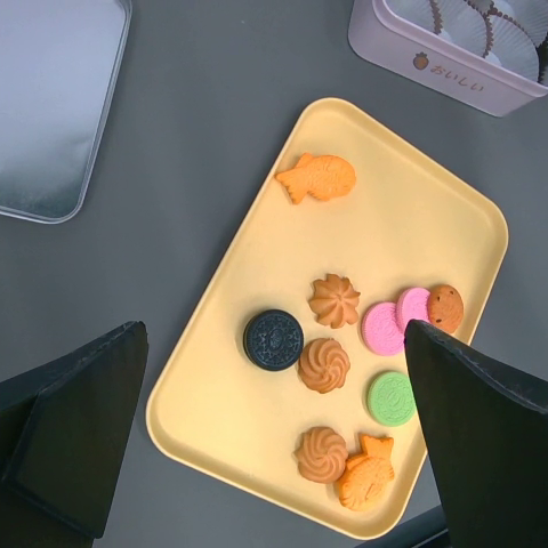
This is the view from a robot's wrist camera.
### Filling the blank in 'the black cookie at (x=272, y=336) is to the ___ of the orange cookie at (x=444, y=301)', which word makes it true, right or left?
left

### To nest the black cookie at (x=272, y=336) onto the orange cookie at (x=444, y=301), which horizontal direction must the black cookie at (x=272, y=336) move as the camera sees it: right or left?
right

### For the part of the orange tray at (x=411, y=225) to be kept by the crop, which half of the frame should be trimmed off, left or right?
left

